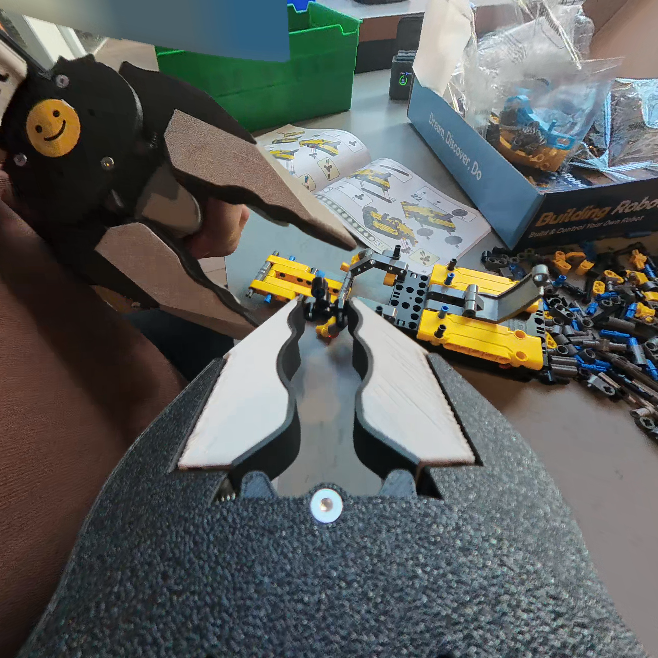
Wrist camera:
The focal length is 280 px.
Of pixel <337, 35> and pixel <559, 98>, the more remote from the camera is pixel <337, 35>.
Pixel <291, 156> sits 13.2 inches from the camera.
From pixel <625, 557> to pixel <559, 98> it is 14.6 inches.
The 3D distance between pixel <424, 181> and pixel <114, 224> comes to 12.3 inches.
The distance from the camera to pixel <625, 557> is 5.4 inches.
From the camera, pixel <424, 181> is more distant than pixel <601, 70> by 4.5 inches.
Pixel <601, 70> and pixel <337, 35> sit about 13.2 inches from each other.
